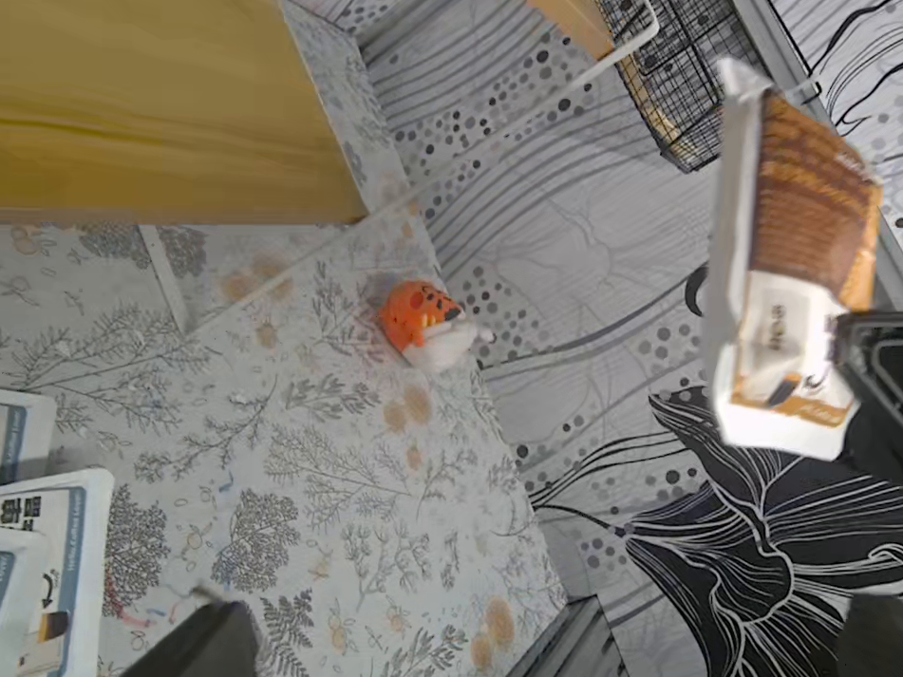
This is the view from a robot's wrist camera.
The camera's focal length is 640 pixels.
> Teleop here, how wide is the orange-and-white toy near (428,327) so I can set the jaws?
0.090 meters.
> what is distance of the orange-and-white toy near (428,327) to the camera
0.611 meters.
